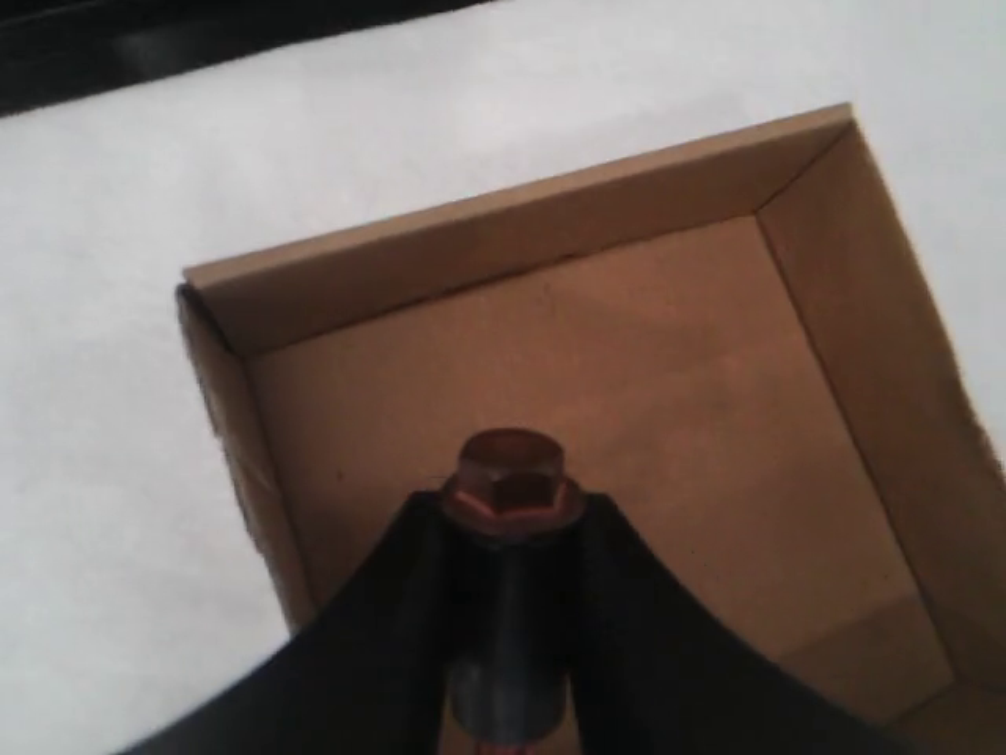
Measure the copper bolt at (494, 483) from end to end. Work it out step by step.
Physical span ≈ 1.7 cm
Endpoints: (448, 483), (574, 483)
Apparent span = 574 − 448 = 126 px
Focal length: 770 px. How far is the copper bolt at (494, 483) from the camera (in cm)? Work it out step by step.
Depth = focal length × physical span ÷ apparent span = 770 × 1.7 ÷ 126 = 10.4 cm
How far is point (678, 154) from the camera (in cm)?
18.0
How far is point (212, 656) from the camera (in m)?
0.172
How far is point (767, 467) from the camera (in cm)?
21.7
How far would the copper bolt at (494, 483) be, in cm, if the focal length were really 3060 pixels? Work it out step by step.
Depth = focal length × physical span ÷ apparent span = 3060 × 1.7 ÷ 126 = 41.3 cm
